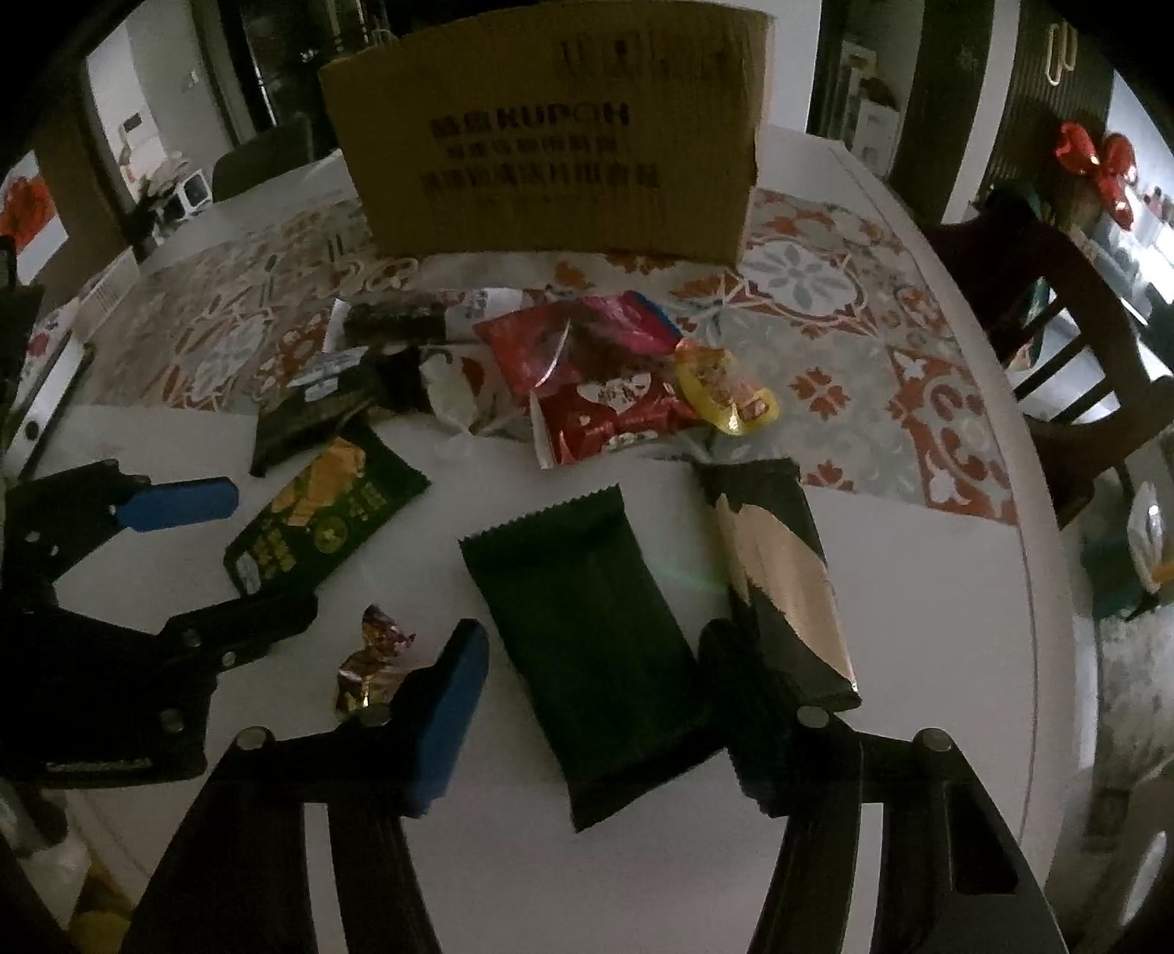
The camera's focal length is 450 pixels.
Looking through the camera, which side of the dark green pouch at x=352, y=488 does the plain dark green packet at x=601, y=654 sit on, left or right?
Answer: right
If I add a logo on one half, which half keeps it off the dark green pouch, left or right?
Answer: right
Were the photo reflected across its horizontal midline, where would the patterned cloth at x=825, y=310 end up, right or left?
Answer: right
